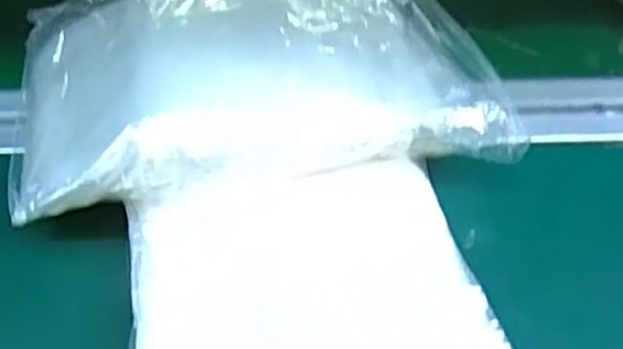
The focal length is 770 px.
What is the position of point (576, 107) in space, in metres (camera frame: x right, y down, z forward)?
(0.128, -0.033, 0.379)

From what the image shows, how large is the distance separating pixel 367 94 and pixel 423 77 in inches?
1.06

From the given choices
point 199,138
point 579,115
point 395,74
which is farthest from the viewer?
point 579,115

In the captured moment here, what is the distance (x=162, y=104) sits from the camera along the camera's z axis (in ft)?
0.962

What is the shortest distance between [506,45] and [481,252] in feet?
0.433

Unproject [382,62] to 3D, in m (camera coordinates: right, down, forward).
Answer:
(0.029, -0.046, 0.317)

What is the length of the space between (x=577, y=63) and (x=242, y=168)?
19.7 cm

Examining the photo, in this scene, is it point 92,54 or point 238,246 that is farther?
point 92,54

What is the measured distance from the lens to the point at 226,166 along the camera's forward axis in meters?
0.289

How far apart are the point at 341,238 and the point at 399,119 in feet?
0.170

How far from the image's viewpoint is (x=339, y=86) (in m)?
0.306

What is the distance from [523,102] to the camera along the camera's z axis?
1.244ft

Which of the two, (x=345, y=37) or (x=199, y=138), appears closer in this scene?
(x=199, y=138)

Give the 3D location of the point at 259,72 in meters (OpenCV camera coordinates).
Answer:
(-0.021, -0.041, 0.305)

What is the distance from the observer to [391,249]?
29.4 cm

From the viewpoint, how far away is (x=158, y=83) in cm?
30.2

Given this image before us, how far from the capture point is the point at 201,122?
0.289m

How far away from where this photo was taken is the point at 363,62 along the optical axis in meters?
0.315

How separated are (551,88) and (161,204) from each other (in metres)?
0.205

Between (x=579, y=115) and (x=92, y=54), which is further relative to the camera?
(x=579, y=115)

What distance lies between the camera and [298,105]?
0.981 feet

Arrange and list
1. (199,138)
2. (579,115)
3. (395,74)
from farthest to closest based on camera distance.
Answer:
1. (579,115)
2. (395,74)
3. (199,138)
